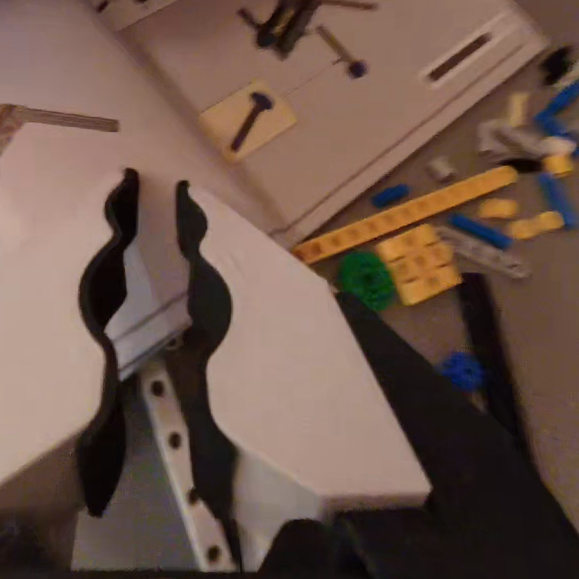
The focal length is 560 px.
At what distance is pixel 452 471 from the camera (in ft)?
0.247

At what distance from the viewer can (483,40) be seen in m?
0.259

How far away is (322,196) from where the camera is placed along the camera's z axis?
20.7cm

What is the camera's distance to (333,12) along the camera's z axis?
0.232m

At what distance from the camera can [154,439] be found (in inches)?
6.66

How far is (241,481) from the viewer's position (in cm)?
7.4
